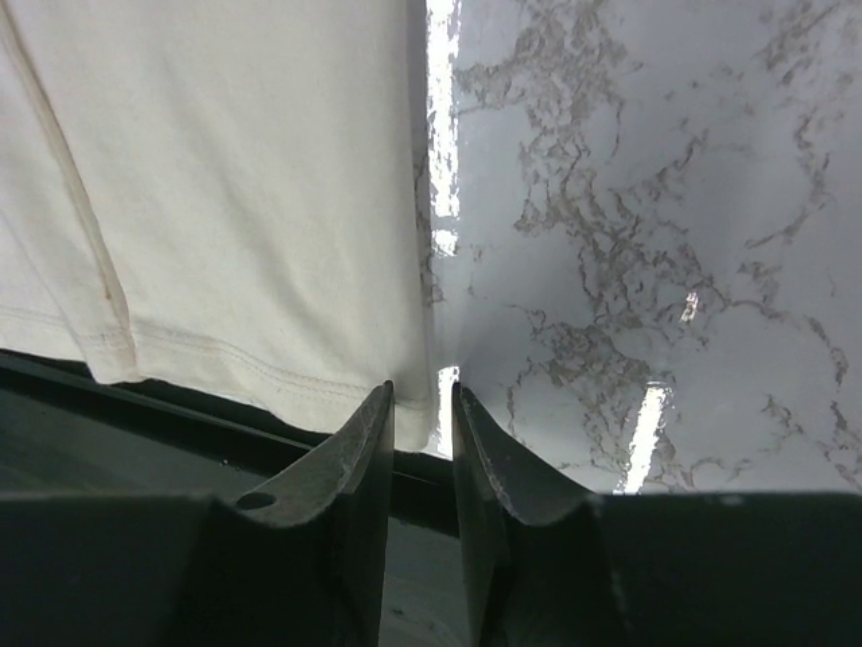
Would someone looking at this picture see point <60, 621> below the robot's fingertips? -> yes
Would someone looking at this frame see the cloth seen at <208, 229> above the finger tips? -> yes
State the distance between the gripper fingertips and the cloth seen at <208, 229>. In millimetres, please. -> 76mm
